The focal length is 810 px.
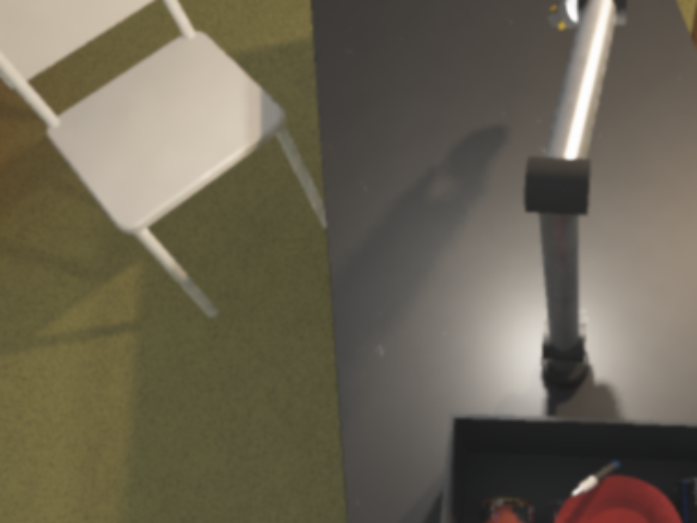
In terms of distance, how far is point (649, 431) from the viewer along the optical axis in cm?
103.7

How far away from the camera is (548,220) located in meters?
0.809

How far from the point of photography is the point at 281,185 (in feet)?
7.707

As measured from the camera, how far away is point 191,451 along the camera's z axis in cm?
202.1

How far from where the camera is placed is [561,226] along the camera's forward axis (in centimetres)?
81.0

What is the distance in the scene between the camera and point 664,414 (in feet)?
3.860

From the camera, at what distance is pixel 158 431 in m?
2.069

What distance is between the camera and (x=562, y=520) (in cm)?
103.2

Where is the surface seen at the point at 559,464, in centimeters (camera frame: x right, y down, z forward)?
(31.2, 30.1, 117.9)

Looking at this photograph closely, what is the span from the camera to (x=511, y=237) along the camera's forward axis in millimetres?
1386
